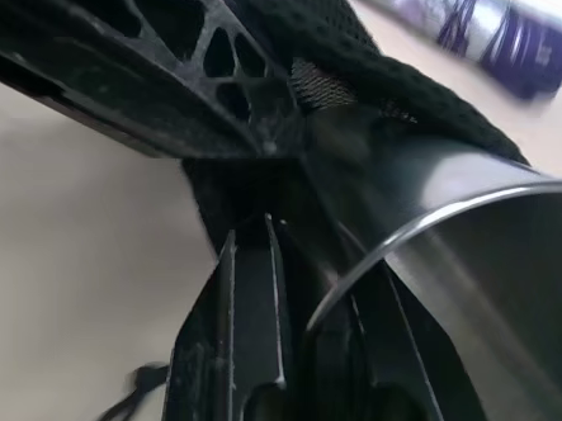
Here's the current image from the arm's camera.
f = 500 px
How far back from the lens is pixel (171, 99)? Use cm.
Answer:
Looks like 7.0 centimeters.
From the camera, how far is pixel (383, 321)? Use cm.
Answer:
Somewhere near 6.6 centimeters.
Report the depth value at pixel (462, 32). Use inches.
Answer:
12.3 inches or so.
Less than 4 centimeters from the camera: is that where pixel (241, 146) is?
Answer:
no
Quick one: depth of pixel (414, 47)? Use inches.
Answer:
Somewhere near 12.7 inches.
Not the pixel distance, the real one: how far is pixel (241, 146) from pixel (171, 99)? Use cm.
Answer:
Estimated: 1.7 centimeters.
